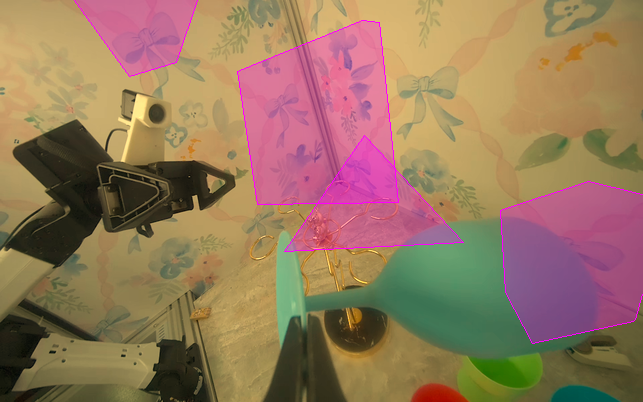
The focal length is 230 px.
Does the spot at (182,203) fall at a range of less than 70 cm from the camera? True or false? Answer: True
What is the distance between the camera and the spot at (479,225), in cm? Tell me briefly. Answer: 13.7 cm.
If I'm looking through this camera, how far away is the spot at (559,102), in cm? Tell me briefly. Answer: 35.8 cm.
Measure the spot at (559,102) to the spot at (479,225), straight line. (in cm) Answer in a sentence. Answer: I'd say 40.6 cm.
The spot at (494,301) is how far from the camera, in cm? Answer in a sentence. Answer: The depth is 11.3 cm.
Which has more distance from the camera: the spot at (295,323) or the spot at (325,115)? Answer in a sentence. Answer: I think the spot at (325,115).
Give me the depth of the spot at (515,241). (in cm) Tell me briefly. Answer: Roughly 13.0 cm from the viewpoint.
